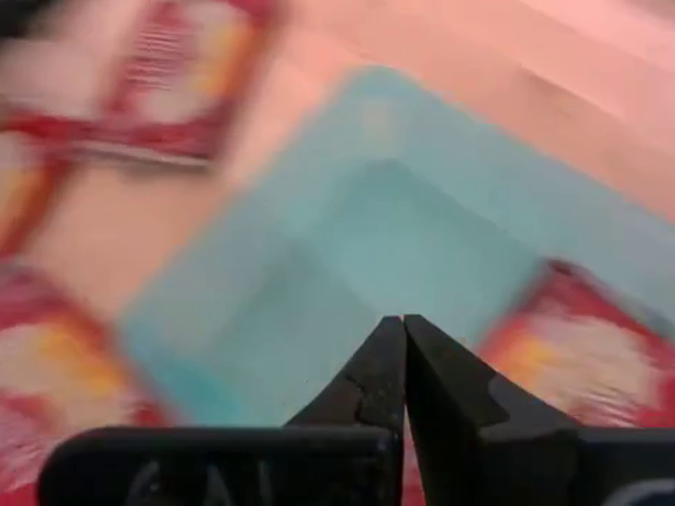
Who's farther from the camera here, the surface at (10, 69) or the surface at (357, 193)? The surface at (10, 69)
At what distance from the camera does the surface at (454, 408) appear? Roughly 2.6 in
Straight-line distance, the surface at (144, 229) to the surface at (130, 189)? Roughly 1.4 in
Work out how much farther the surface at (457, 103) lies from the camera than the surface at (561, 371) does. Roughly 3.4 in
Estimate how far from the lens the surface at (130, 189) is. Roughly 12.2 in
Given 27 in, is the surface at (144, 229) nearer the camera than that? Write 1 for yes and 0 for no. 1
